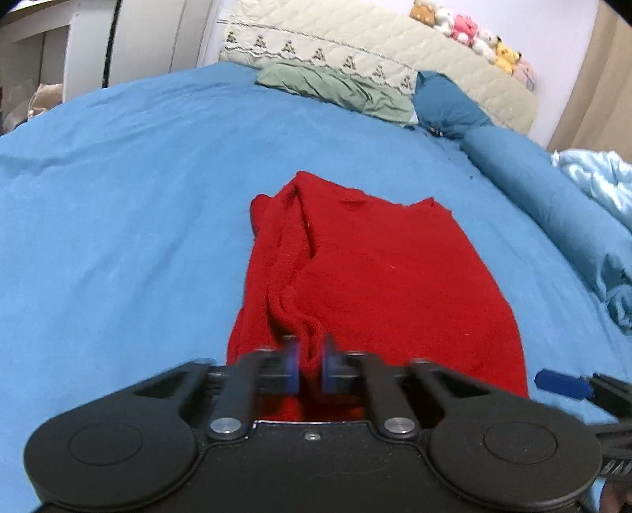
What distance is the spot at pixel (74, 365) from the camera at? Approximately 13.0 centimeters.
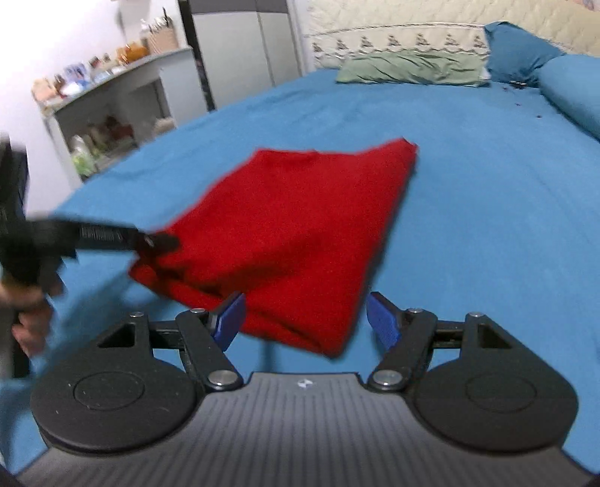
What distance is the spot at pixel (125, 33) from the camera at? Approximately 89.6 centimeters.
